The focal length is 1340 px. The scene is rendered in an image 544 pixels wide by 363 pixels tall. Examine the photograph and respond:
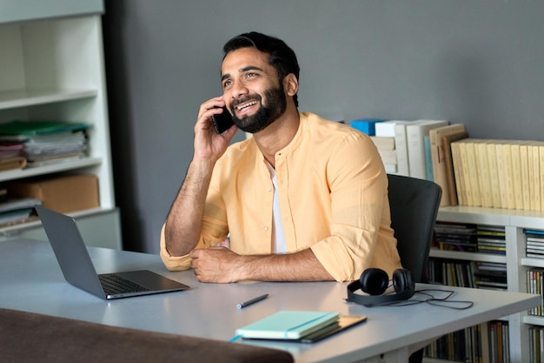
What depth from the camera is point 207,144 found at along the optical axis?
4385mm

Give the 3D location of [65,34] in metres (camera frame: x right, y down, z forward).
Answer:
(-1.08, -0.77, 7.01)

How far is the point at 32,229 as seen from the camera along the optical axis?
21.7 feet

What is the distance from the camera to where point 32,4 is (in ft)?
20.7

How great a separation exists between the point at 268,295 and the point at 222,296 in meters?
0.13

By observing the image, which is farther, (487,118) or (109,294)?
(487,118)

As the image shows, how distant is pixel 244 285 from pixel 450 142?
1.95 meters

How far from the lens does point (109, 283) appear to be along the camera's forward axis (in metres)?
3.78

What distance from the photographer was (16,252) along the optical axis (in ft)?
15.1

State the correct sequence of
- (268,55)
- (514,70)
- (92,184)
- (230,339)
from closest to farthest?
(230,339)
(268,55)
(514,70)
(92,184)

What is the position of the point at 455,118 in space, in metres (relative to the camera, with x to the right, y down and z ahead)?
(0.77, -0.26, 5.59)

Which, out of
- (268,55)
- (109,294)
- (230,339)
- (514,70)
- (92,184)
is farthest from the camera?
(92,184)

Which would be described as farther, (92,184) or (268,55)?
(92,184)

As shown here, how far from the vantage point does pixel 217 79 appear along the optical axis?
21.7 ft

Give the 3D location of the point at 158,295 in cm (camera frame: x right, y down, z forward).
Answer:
(-30, 31, 360)

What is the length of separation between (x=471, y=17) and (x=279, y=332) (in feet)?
9.35

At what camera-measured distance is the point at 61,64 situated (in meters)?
7.12

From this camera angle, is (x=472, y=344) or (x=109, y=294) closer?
(x=109, y=294)

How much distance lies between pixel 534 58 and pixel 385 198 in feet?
4.83

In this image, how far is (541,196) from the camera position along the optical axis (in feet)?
16.6

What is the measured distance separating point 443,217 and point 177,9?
7.03ft

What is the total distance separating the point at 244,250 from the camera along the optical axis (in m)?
4.28

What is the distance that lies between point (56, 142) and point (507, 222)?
105 inches
